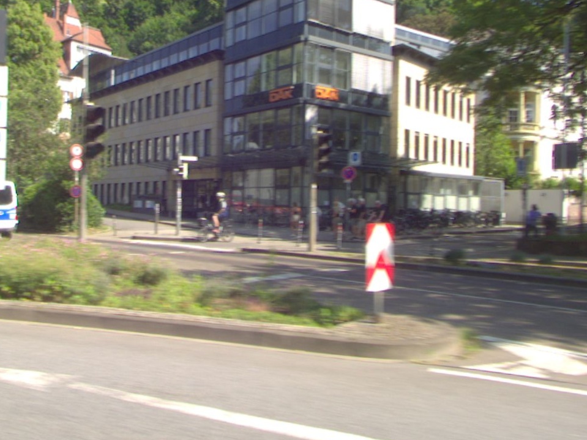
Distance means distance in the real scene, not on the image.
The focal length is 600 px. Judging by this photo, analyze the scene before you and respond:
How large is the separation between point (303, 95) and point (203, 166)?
34.5 ft

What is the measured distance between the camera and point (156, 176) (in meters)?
46.0

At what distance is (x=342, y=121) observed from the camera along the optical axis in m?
38.1

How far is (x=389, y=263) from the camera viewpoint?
7446 millimetres

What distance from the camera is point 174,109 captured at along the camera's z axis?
44250 millimetres

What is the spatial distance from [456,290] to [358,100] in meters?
25.7

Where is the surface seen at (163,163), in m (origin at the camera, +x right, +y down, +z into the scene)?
(-10.08, -4.26, 45.56)

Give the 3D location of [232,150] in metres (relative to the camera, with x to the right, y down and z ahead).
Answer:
(-3.88, -4.23, 38.04)

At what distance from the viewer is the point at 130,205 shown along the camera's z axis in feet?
152

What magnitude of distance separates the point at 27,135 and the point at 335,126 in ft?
64.6

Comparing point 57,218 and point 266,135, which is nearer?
point 57,218

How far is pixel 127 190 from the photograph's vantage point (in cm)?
4946

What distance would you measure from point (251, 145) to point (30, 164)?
49.5ft

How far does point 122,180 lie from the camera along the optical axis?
50.1 metres

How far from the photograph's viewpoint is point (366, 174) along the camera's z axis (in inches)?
1489

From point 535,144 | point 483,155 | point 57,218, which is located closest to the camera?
point 57,218

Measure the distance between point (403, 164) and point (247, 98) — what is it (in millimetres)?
10724

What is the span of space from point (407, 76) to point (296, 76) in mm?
7684

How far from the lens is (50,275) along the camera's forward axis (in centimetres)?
807

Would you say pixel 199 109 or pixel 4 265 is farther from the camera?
pixel 199 109

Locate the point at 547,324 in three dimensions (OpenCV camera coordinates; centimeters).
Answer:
(334, 134, 887)

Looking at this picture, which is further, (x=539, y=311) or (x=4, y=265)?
(x=539, y=311)

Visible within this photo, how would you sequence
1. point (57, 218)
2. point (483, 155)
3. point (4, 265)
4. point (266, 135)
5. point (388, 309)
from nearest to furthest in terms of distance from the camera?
1. point (4, 265)
2. point (388, 309)
3. point (57, 218)
4. point (266, 135)
5. point (483, 155)
